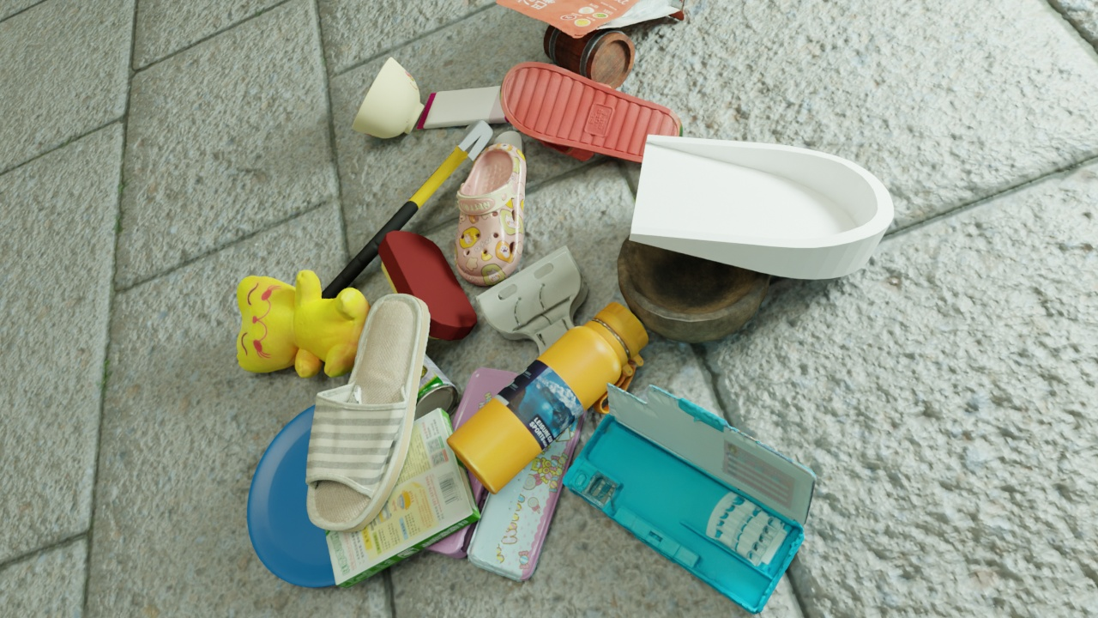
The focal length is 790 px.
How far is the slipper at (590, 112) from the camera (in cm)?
102.7
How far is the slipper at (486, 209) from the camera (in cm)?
99.7
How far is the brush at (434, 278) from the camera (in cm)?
97.9
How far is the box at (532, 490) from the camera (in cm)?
85.6
